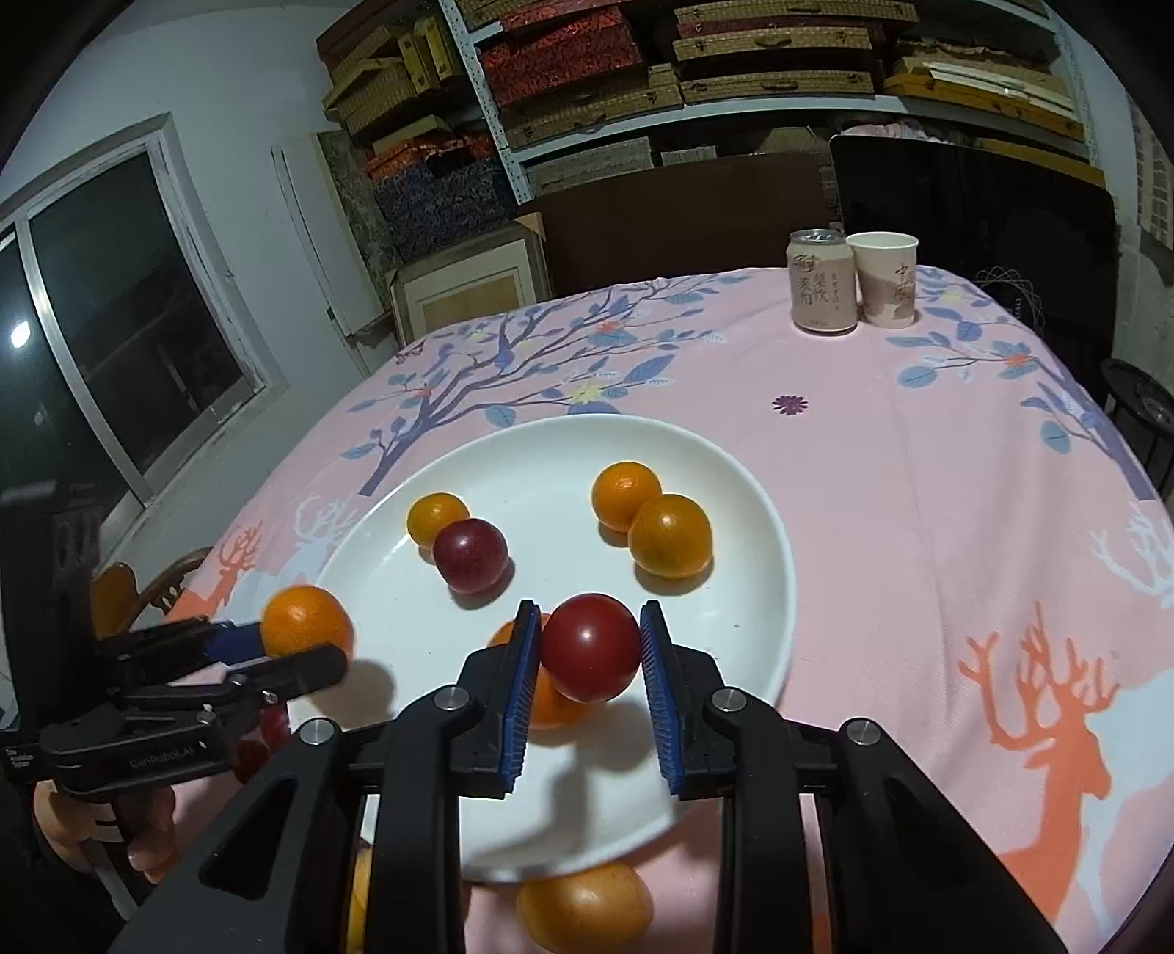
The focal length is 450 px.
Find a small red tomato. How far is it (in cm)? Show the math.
Position in the image: (588, 647)
Endpoints: (563, 602), (620, 692)
Span in pixels = sqrt((620 - 563)**2 + (692 - 602)**2) = 107 px
Physical span ~ 2.8 cm
Distance from the camera = focal length * physical span / span in pixels = 450 * 2.8 / 107 = 11.8 cm
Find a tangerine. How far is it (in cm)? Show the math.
Position in the image: (670, 538)
Endpoints: (670, 494), (670, 578)
Span in pixels = 578 - 494 = 84 px
Physical span ~ 3.7 cm
Distance from the camera = focal length * physical span / span in pixels = 450 * 3.7 / 84 = 19.8 cm
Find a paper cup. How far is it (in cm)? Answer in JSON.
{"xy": [886, 256], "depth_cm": 28.6}
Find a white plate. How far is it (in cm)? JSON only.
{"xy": [588, 800], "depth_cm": 14.0}
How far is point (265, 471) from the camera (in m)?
1.142
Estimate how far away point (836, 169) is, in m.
0.754
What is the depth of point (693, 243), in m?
1.085
